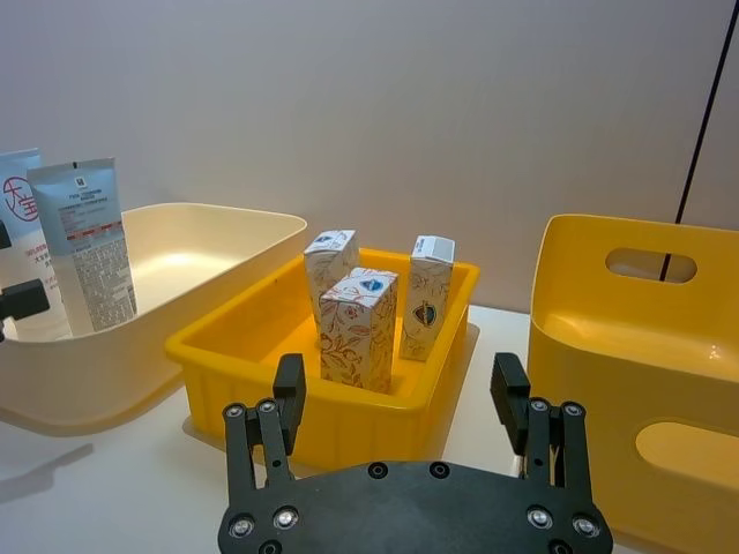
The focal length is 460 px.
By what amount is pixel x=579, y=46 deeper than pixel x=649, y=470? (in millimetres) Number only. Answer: 186
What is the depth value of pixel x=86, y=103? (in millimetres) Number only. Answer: 636
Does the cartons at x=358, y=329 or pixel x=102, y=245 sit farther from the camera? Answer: pixel x=102, y=245
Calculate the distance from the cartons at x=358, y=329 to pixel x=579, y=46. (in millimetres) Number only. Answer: 333
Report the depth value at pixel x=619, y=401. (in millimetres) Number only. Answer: 212
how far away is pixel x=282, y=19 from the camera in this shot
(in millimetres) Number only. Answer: 493
